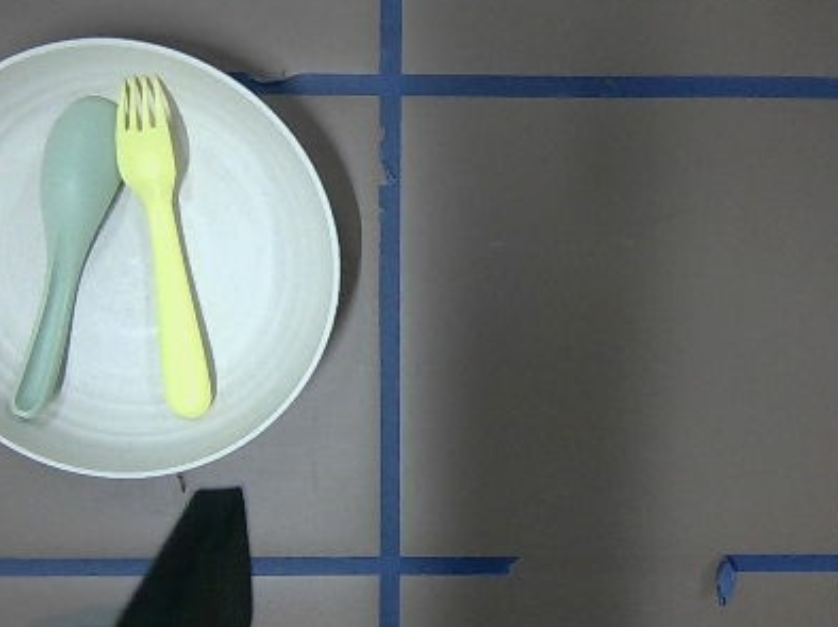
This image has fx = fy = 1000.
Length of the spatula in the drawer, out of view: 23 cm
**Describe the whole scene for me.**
A pale round plate sits at the left, partly cut off by the frame, with a green spoon and a yellow fork lying on it. The surface below is grey-brown and marked with strips of blue tape. A dark tapered shape, probably part of the gripper, pokes in from the bottom edge.

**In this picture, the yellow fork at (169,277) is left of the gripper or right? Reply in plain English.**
Looks like left.

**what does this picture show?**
It shows a pale plate holding a green spoon and a yellow fork on a grey-brown surface marked with blue tape.

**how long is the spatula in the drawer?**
The spatula in the drawer is 23 cm long.

